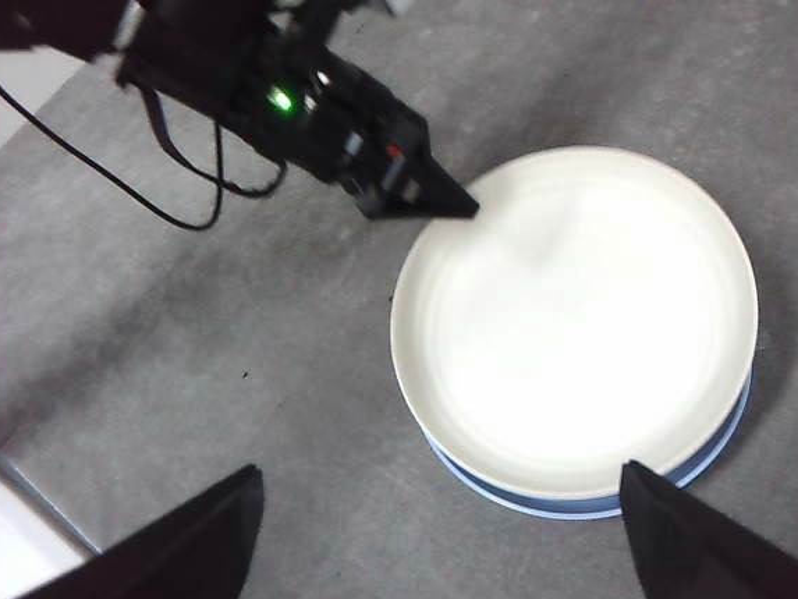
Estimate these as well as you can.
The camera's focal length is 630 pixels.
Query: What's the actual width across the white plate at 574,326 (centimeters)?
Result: Around 20 cm across.
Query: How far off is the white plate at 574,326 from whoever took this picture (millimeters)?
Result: 376 mm from the camera.
